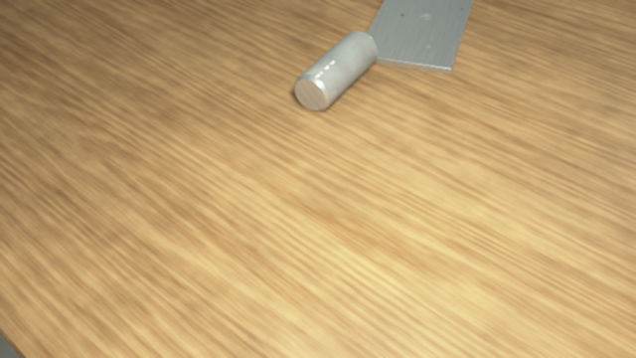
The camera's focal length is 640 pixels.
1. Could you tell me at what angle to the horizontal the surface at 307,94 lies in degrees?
90
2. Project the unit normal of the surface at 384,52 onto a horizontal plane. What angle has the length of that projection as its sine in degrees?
0
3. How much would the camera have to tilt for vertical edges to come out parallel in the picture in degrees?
42
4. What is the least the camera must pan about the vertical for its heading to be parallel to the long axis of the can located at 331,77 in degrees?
34
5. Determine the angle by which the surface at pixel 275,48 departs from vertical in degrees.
90
